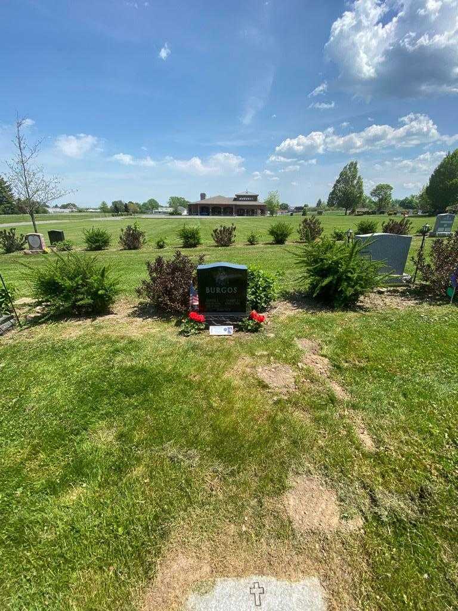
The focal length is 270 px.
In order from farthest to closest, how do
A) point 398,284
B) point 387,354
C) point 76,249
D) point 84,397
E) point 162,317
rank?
point 76,249, point 398,284, point 162,317, point 387,354, point 84,397

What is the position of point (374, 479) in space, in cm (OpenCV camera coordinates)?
(127, 152, 233)

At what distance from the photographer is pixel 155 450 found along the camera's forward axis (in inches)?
101

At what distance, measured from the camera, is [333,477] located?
237 cm

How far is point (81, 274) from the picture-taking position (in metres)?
5.69

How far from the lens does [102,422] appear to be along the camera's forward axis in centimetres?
291

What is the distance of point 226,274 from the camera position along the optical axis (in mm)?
5051

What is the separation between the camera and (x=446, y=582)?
1719 mm

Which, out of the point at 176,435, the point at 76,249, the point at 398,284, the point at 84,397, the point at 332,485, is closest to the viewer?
the point at 332,485

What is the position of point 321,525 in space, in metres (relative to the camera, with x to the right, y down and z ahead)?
(0.70, 1.68, 2.03)

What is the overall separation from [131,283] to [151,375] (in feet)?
17.0

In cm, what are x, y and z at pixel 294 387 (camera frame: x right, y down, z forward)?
(85, 106, 345)

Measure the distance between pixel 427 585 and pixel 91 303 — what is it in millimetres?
5979

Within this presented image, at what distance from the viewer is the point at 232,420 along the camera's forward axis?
2.92m

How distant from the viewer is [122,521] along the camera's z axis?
2.04 m

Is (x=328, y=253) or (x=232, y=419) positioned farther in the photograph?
(x=328, y=253)

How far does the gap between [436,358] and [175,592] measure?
165 inches

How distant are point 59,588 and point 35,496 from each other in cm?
74

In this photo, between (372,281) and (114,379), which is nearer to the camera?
(114,379)

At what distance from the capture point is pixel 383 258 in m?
7.29

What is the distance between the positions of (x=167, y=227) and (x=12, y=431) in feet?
103

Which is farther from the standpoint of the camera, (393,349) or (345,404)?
(393,349)

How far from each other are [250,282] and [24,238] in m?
17.7
